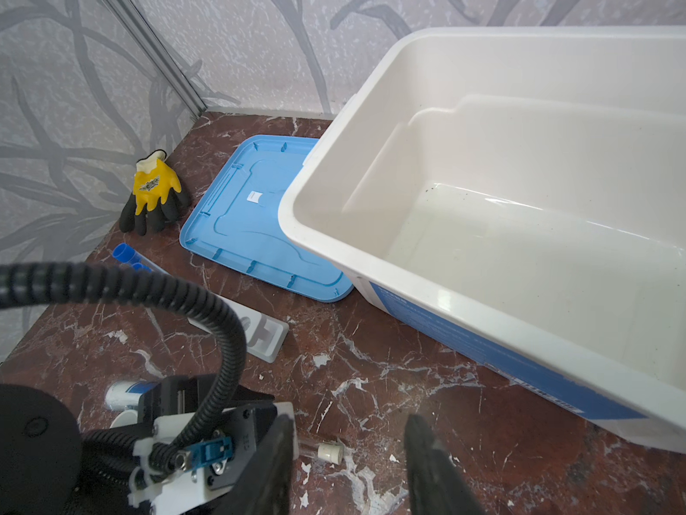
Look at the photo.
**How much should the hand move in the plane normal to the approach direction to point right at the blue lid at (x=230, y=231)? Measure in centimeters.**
18.2 cm to the left / 8.8 cm down

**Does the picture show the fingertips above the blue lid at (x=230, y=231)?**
no

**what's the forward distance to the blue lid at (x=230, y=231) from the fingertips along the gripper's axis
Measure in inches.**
15.3 in

